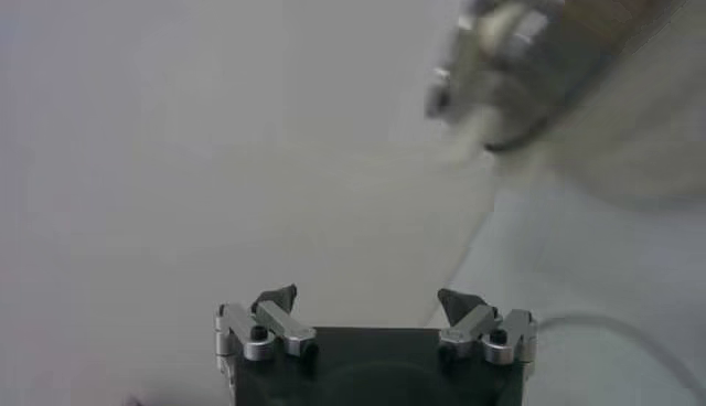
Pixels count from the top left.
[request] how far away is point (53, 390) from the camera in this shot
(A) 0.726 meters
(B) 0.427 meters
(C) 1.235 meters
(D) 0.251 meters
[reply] A
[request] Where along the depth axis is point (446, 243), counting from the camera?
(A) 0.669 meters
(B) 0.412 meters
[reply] A
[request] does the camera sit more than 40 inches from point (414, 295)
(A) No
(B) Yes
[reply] A
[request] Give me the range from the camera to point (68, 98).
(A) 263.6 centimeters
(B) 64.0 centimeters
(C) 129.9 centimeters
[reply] B
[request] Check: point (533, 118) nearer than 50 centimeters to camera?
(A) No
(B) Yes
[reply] B
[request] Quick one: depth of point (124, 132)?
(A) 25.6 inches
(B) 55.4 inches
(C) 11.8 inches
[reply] A
